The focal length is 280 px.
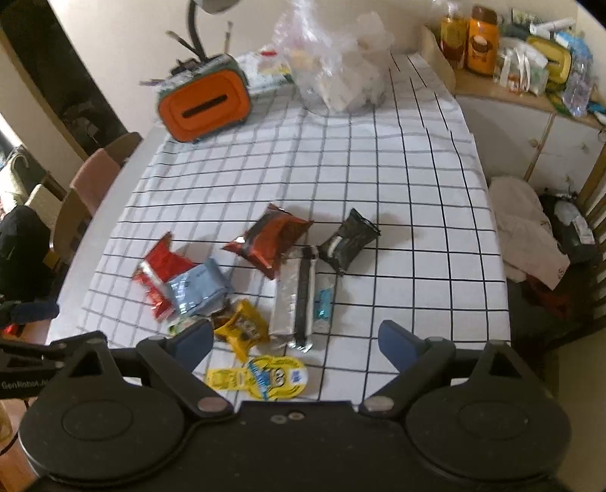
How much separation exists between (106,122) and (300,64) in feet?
10.669

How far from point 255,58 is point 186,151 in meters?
0.371

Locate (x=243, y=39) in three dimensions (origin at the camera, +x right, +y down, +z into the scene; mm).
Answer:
(-172, -708, 702)

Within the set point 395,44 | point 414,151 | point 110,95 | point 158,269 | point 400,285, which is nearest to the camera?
point 400,285

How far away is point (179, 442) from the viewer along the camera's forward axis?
0.139ft

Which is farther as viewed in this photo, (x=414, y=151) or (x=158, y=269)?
(x=414, y=151)

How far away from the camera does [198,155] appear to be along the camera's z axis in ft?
1.771

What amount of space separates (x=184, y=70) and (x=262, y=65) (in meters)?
0.252

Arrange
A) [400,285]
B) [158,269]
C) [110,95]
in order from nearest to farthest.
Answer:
[400,285] → [158,269] → [110,95]

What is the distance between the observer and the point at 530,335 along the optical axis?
19.12 inches

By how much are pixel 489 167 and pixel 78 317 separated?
3.356 feet

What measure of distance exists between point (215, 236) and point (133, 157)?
1.444 feet

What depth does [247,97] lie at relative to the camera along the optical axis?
50.3 centimetres

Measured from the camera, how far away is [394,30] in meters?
0.588

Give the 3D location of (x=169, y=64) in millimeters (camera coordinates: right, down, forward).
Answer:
(-455, -690, 761)

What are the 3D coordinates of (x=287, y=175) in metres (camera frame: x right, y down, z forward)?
(-0.016, -0.133, 0.447)

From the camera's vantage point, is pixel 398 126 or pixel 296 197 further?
pixel 398 126

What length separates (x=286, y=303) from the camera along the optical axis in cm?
31.7

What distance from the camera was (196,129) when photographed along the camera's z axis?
0.528m

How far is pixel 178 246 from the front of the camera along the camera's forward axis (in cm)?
42.5

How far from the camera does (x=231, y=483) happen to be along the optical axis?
35 mm

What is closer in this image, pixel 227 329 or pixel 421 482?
pixel 421 482

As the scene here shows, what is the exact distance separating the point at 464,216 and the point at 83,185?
35.47 inches
